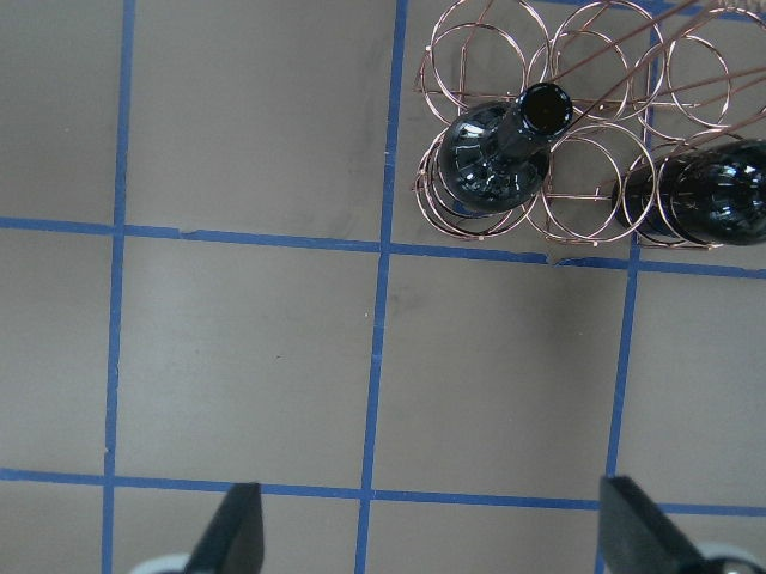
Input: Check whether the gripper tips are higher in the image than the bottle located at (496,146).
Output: no
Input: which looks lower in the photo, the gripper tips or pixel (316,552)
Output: pixel (316,552)
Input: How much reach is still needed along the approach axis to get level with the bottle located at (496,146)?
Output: 0.177 m
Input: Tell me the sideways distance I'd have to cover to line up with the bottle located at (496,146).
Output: right 0.052 m
